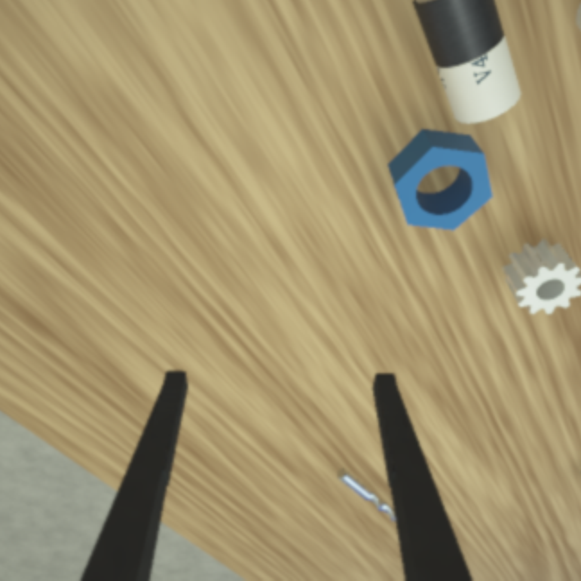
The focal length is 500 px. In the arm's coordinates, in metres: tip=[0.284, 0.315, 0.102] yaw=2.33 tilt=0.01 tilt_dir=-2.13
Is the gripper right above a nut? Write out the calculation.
Nut: pixel (452, 196)
Where the gripper would land: (283, 193)
Gap right in the picture ≈ 0.079 m
Gap up in the picture ≈ 0.005 m
Picture right, in the arm's axes = (cos(yaw), sin(yaw)) = (cos(2.33), sin(2.33)) = (-0.688, 0.725)
Picture up, in the arm's axes = (-sin(yaw), cos(yaw)) = (-0.725, -0.688)
Move = gap right * picture right + gap up * picture up = 0.079 * (-0.688, 0.725) + 0.005 * (-0.725, -0.688) = (-0.058, 0.054) m
Goal = tip + move = (0.284, 0.315) + (-0.058, 0.054) = (0.226, 0.369) m
Length of the move = sqrt((-0.058)^2 + 0.054^2) = 0.079 m
Lined up (within 0.02 m)? 0.079 >= 0.02, so no
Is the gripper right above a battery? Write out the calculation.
Battery: pixel (468, 43)
Where the gripper would land: (283, 193)
Gap right in the picture ≈ 0.066 m
Gap up in the picture ≈ 0.075 m
Picture right, in the arm's axes = (cos(yaw), sin(yaw)) = (cos(2.33), sin(2.33)) = (-0.688, 0.725)
Picture up, in the arm's axes = (-sin(yaw), cos(yaw)) = (-0.725, -0.688)
Move = gap right * picture right + gap up * picture up = 0.066 * (-0.688, 0.725) + 0.075 * (-0.725, -0.688) = (-0.100, -0.004) m
Goal = tip + move = (0.284, 0.315) + (-0.100, -0.004) = (0.184, 0.311) m
Length of the move = sqrt((-0.100)^2 + (-0.004)^2) = 0.100 m
Lined up (within 0.02 m)? 0.100 >= 0.02, so no
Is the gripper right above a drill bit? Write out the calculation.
Drill bit: pixel (364, 492)
Where the gripper would land: (283, 193)
Gap right in the picture ≈ 0.067 m
Gap up in the picture ≈ -0.259 m
Picture right, in the arm's axes = (cos(yaw), sin(yaw)) = (cos(2.33), sin(2.33)) = (-0.688, 0.725)
Picture up, in the arm's axes = (-sin(yaw), cos(yaw)) = (-0.725, -0.688)
Move = gap right * picture right + gap up * picture up = 0.067 * (-0.688, 0.725) + (-0.259) * (-0.725, -0.688) = (0.142, 0.227) m
Goal = tip + move = (0.284, 0.315) + (0.142, 0.227) = (0.426, 0.542) m
Length of the move = sqrt(0.142^2 + 0.227^2) = 0.268 m
Lined up (within 0.02 m)? 0.268 >= 0.02, so no
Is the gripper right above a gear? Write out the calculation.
Gear: pixel (538, 269)
Where the gripper would land: (283, 193)
Gap right in the picture ≈ 0.126 m
Gap up in the picture ≈ -0.029 m
Picture right, in the arm's axes = (cos(yaw), sin(yaw)) = (cos(2.33), sin(2.33)) = (-0.688, 0.725)
Picture up, in the arm's axes = (-sin(yaw), cos(yaw)) = (-0.725, -0.688)
Move = gap right * picture right + gap up * picture up = 0.126 * (-0.688, 0.725) + (-0.029) * (-0.725, -0.688) = (-0.066, 0.111) m
Goal = tip + move = (0.284, 0.315) + (-0.066, 0.111) = (0.218, 0.426) m
Length of the move = sqrt((-0.066)^2 + 0.111^2) = 0.129 m
Lined up (within 0.02 m)? 0.129 >= 0.02, so no
